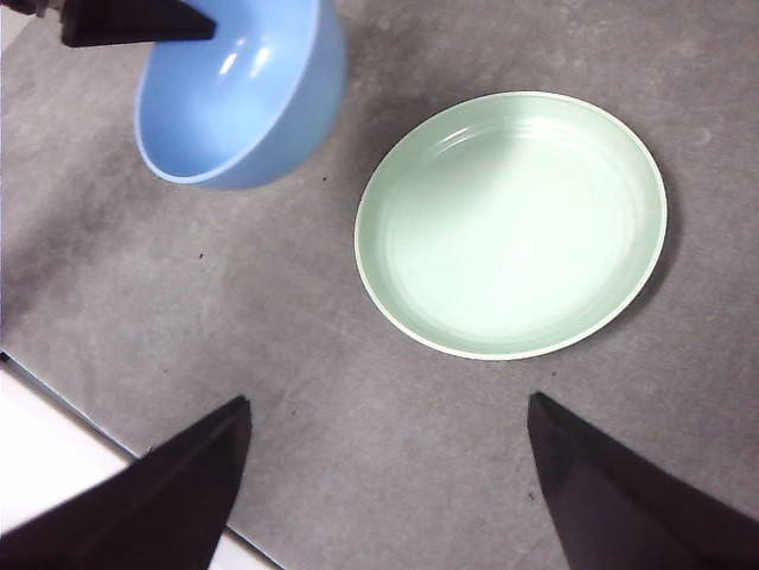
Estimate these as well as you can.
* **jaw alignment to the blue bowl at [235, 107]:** Left by 0.100 m, then up by 0.052 m.
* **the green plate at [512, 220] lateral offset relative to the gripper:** Right by 0.086 m.
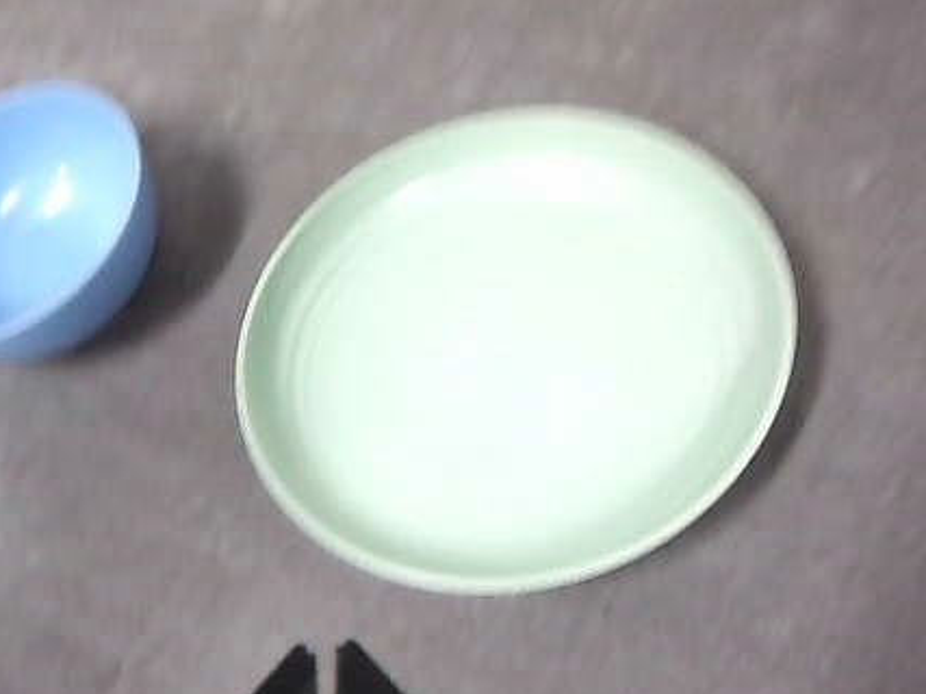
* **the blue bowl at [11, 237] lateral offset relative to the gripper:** Left by 0.151 m.
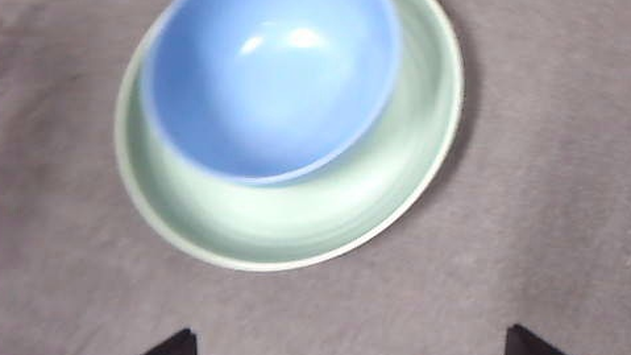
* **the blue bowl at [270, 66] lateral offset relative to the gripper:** Left by 0.050 m.
